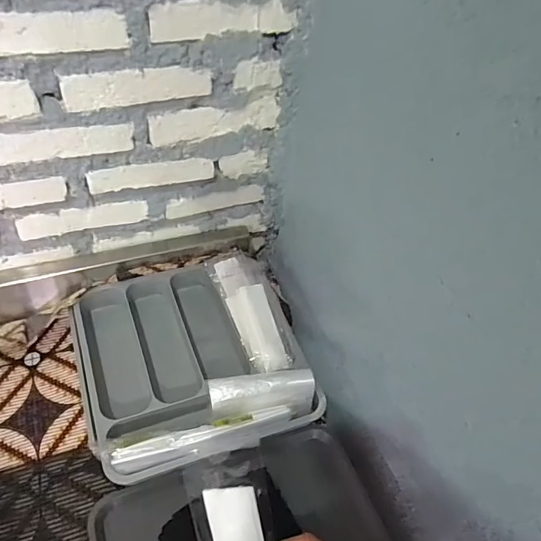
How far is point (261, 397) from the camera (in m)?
0.603
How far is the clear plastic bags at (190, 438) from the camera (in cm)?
57.8
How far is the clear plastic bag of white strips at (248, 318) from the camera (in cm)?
72.3
